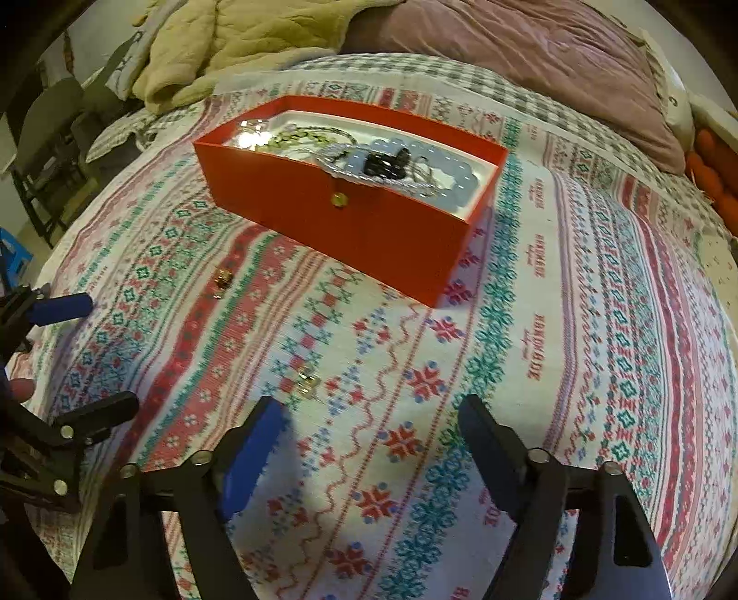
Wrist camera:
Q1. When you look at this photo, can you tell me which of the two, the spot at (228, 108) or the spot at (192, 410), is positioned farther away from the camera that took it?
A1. Looks like the spot at (228, 108).

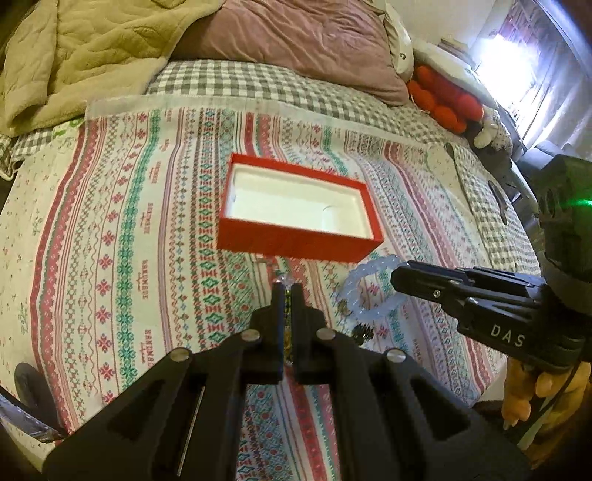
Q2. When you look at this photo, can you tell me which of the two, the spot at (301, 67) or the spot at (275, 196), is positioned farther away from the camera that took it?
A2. Looks like the spot at (301, 67).

